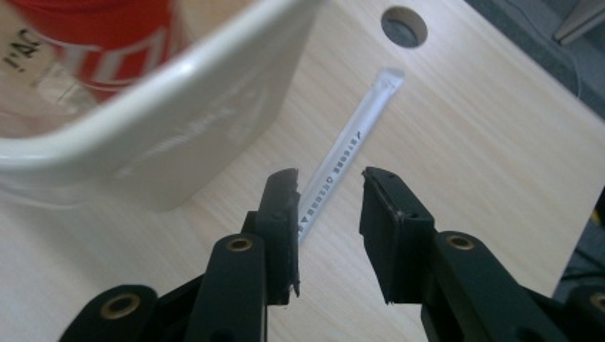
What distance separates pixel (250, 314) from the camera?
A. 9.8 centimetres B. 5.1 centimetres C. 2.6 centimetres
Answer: B
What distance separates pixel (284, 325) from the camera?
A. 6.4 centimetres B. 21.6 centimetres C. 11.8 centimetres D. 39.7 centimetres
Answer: B
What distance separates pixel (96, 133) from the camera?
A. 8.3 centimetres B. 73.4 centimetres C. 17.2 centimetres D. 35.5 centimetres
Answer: A
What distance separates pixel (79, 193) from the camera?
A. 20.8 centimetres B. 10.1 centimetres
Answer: B
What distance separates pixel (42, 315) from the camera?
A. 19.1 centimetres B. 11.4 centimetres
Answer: A
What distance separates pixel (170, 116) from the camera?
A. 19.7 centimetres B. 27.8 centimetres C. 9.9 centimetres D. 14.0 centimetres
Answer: C
